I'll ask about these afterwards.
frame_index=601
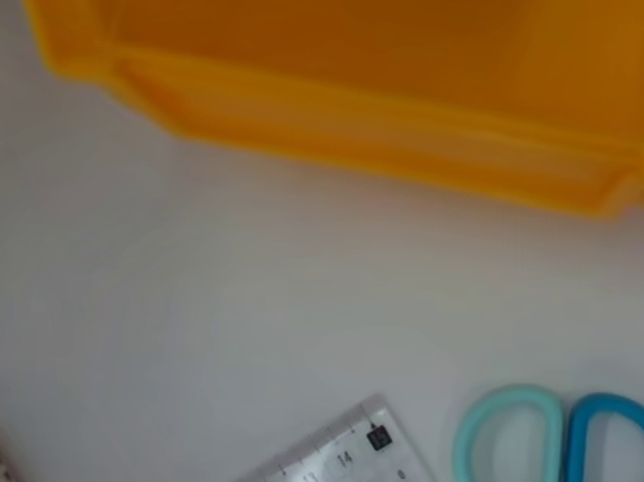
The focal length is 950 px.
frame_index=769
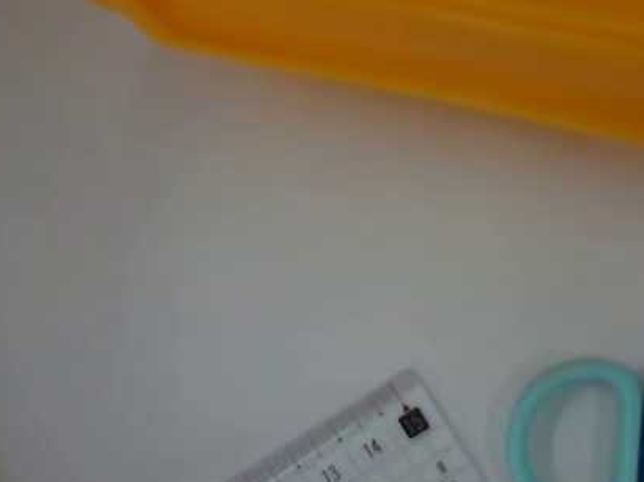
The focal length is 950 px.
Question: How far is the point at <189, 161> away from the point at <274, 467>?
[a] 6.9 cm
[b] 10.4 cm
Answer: [a] 6.9 cm

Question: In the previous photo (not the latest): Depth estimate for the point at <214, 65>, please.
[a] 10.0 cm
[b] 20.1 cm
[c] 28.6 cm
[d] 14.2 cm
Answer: [b] 20.1 cm

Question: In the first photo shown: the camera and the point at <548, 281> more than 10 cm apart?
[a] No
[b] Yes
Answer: [b] Yes

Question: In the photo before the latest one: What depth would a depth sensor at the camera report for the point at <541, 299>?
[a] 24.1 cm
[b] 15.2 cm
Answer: [a] 24.1 cm

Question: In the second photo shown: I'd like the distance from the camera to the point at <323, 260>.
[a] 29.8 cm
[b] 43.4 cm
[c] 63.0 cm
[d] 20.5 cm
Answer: [d] 20.5 cm

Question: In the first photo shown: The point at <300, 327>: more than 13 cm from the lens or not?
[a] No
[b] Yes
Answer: [b] Yes

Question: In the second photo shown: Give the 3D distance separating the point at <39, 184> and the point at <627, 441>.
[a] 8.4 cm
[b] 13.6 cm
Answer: [b] 13.6 cm

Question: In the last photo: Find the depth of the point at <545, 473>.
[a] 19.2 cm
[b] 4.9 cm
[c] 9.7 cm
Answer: [a] 19.2 cm

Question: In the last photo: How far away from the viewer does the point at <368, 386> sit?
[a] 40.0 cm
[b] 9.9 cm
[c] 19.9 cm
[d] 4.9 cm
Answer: [c] 19.9 cm

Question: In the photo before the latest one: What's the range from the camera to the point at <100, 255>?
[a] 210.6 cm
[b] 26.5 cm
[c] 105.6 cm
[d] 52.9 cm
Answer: [b] 26.5 cm

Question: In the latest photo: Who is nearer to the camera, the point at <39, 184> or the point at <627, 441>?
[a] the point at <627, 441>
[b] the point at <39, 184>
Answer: [a] the point at <627, 441>

